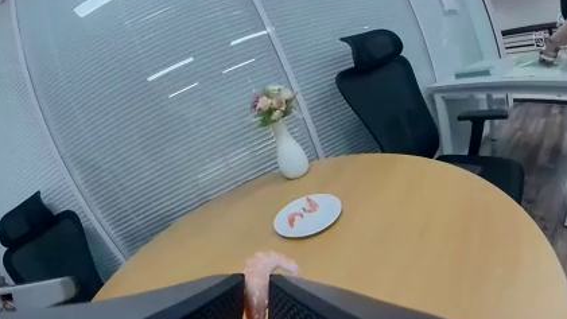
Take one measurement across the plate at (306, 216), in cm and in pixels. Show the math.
True size ≈ 15.4 cm
Edges: (273, 226), (341, 204)
Size in the image = √((341 - 273)² + (226 - 204)²) = 71 px
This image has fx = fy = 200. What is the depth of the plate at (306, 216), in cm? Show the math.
Depth = focal length · true size / size in the image = 200 · 15.4 / 71 = 43.4 cm
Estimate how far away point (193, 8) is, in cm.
72.1
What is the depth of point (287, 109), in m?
0.616
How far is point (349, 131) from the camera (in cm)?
97.3
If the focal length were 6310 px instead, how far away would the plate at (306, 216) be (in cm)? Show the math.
Depth = focal length · true size / size in the image = 6310 · 15.4 / 71 = 1368.6 cm
